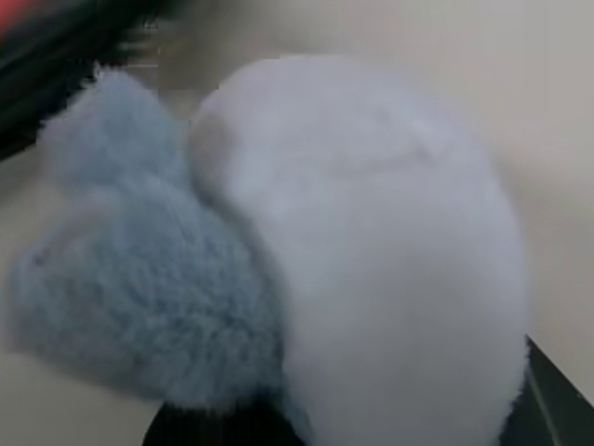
**Along the viewing direction, how far away is the fluffy grey-and-white tuft @ [297, 252] (metres)? Number only.**
0.060

**What's the camera depth reading for the spot at pixel [415, 258] (metres)? Number only.**
0.061

**the camera and the spot at pixel [507, 342] less than 0.03 m apart?**
No.

**Need depth of the spot at pixel [423, 231] from the camera. (Unit: metres) Number only.**
0.061

**Camera distance of the spot at pixel [48, 332] (metres)? Number only.**
0.062

